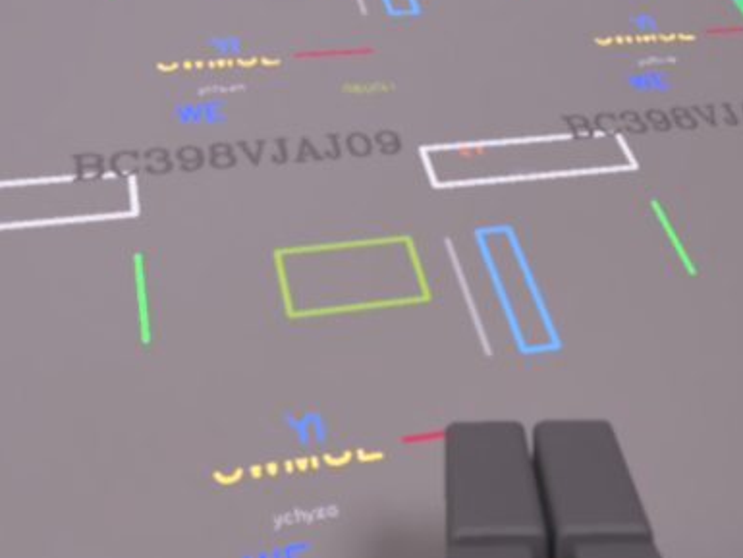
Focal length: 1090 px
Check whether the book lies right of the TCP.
Nope.

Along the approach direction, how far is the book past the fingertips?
5.8cm.

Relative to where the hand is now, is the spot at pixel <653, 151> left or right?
Right.

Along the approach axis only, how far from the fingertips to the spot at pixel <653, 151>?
8.7cm.

